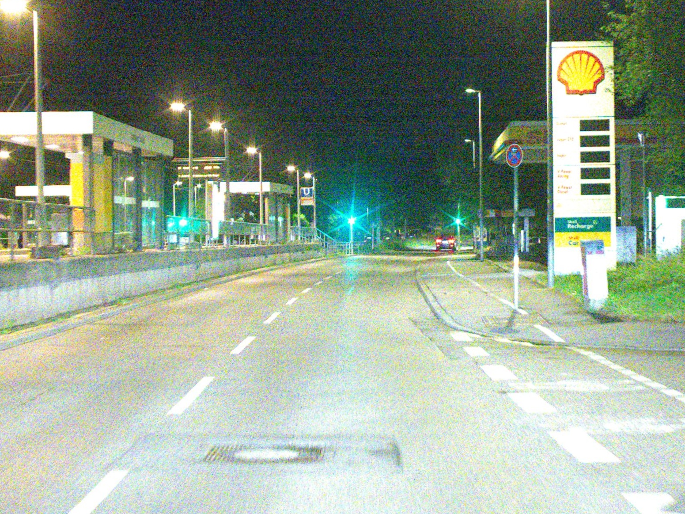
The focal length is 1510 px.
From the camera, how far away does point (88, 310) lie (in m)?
25.2

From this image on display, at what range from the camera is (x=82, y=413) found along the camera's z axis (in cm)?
1223

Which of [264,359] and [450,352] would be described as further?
[450,352]

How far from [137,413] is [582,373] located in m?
5.58

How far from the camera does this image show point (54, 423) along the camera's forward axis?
457 inches

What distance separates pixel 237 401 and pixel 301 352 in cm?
517

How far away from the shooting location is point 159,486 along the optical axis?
8.80 meters

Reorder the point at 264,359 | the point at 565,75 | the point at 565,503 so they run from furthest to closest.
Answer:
the point at 565,75, the point at 264,359, the point at 565,503

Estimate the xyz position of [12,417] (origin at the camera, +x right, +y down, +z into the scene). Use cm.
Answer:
(-257, 125, 1184)

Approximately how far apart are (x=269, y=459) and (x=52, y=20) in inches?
625

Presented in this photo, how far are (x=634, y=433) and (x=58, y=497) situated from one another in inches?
187

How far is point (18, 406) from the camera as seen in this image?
501 inches

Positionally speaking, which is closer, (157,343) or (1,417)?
(1,417)

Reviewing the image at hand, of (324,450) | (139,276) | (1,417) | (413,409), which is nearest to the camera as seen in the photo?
(324,450)

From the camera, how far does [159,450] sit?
10145 mm

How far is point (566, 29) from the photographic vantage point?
3400 centimetres

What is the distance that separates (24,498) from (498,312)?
58.3ft

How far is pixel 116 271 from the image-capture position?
96.0 ft

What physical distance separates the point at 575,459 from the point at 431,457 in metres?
0.95

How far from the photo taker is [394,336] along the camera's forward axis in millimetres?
21779

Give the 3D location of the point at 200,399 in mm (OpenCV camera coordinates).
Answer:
(-1239, 1239, 13246)

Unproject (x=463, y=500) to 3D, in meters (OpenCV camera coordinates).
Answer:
(0.66, 1.32, 8.28)
